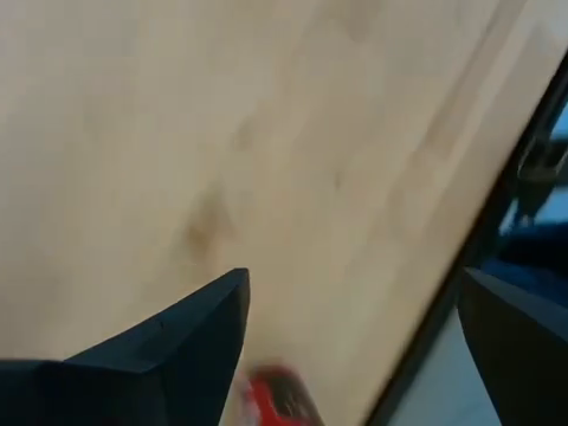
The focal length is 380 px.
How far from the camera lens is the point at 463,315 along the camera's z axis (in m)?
0.096

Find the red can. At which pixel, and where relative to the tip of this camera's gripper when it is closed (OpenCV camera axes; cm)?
(276,400), offset (-2.4, 11.5, 16.7)

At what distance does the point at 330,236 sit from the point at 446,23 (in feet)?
0.739

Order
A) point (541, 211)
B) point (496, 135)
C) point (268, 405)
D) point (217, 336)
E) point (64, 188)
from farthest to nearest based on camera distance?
point (496, 135)
point (541, 211)
point (64, 188)
point (268, 405)
point (217, 336)

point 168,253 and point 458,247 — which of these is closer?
point 168,253

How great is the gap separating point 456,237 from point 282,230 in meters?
0.175

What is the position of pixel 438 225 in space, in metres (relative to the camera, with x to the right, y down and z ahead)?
(0.149, 0.012, 0.359)

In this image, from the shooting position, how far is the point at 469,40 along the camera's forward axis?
1.151 ft

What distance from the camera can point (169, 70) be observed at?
30.0 centimetres

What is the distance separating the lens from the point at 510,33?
36.0 centimetres

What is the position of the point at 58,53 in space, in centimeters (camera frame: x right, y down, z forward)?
(-16.0, -11.3, 28.4)

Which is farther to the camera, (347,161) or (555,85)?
(555,85)

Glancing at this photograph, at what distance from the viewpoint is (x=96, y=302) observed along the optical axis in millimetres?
303

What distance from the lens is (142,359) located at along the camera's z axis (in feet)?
0.197

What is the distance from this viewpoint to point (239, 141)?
0.315m

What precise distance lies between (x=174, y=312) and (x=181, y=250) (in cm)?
24.2

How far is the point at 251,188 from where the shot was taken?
1.049 feet

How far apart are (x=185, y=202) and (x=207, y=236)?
0.032 metres
